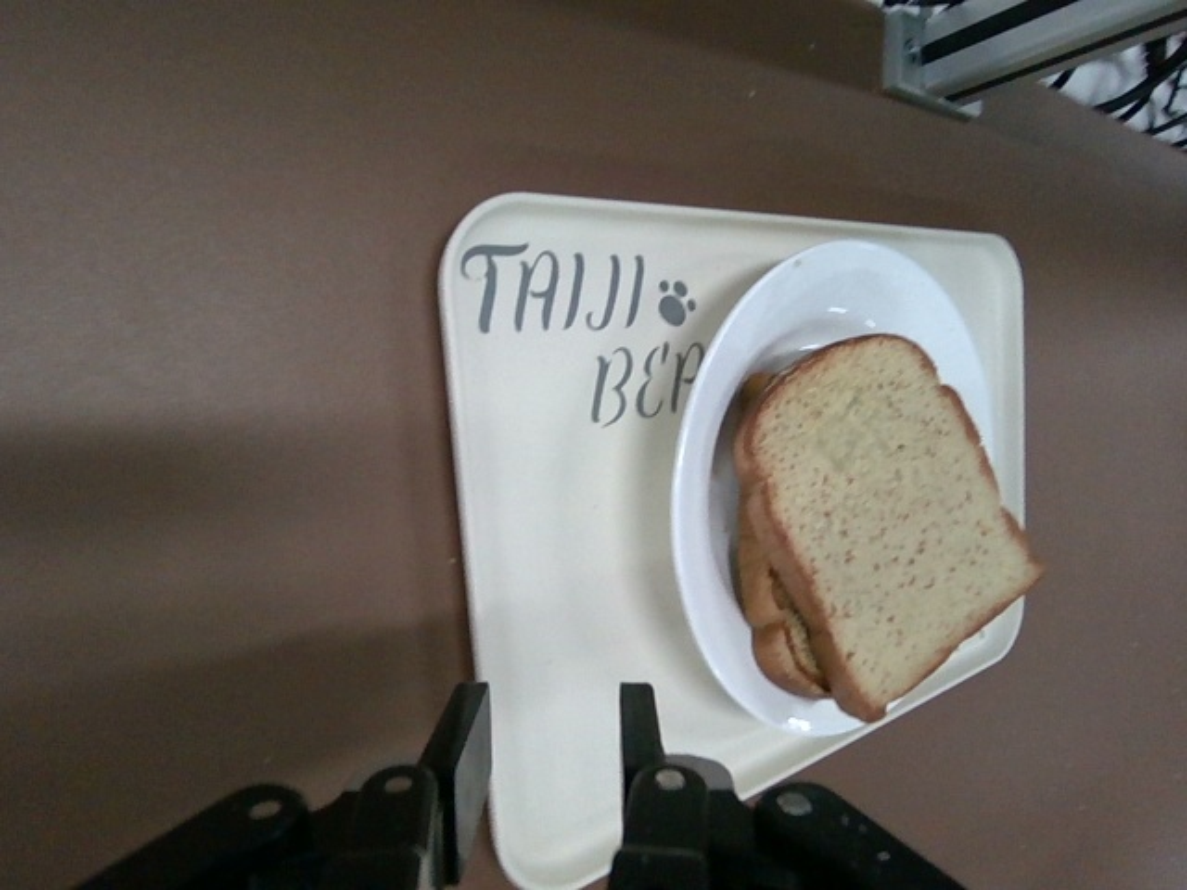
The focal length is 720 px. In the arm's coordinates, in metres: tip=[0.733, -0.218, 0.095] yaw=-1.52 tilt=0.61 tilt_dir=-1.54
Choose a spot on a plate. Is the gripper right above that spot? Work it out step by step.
Plate: pixel (842, 288)
Spot straight below the gripper: (403, 614)
Offset right in the picture: about 0.199 m
Offset up in the picture: about 0.118 m
Picture right, in the arm's axes = (cos(yaw), sin(yaw)) = (cos(-1.52), sin(-1.52)) = (0.051, -0.999)
Picture up, in the arm's axes = (-sin(yaw), cos(yaw)) = (0.999, 0.051)
Move = offset right * picture right + offset up * picture up = 0.199 * (0.051, -0.999) + 0.118 * (0.999, 0.051) = (0.128, -0.193) m
New position = tip + move = (0.733, -0.218) + (0.128, -0.193) = (0.861, -0.411) m
Length of the move = sqrt(0.128^2 + (-0.193)^2) = 0.232 m
Lined up (within 0.02 m)? 0.232 >= 0.02, so no
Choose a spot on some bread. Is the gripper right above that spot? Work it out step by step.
Bread: pixel (887, 536)
Spot straight below the gripper: (403, 614)
Offset right in the picture: about 0.185 m
Offset up in the picture: about 0.012 m
Picture right, in the arm's axes = (cos(yaw), sin(yaw)) = (cos(-1.52), sin(-1.52)) = (0.051, -0.999)
Picture up, in the arm's axes = (-sin(yaw), cos(yaw)) = (0.999, 0.051)
Move = offset right * picture right + offset up * picture up = 0.185 * (0.051, -0.999) + 0.012 * (0.999, 0.051) = (0.021, -0.184) m
New position = tip + move = (0.733, -0.218) + (0.021, -0.184) = (0.754, -0.402) m
Length of the move = sqrt(0.021^2 + (-0.184)^2) = 0.185 m
Lined up (within 0.02 m)? 0.185 >= 0.02, so no
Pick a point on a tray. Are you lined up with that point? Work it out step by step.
Tray: pixel (583, 305)
Spot straight below the gripper: (403, 614)
Offset right in the picture: about 0.078 m
Offset up in the picture: about 0.108 m
Picture right, in the arm's axes = (cos(yaw), sin(yaw)) = (cos(-1.52), sin(-1.52)) = (0.051, -0.999)
Picture up, in the arm's axes = (-sin(yaw), cos(yaw)) = (0.999, 0.051)
Move = offset right * picture right + offset up * picture up = 0.078 * (0.051, -0.999) + 0.108 * (0.999, 0.051) = (0.112, -0.072) m
New position = tip + move = (0.733, -0.218) + (0.112, -0.072) = (0.845, -0.290) m
Length of the move = sqrt(0.112^2 + (-0.072)^2) = 0.133 m
Lined up (within 0.02 m)? 0.133 >= 0.02, so no
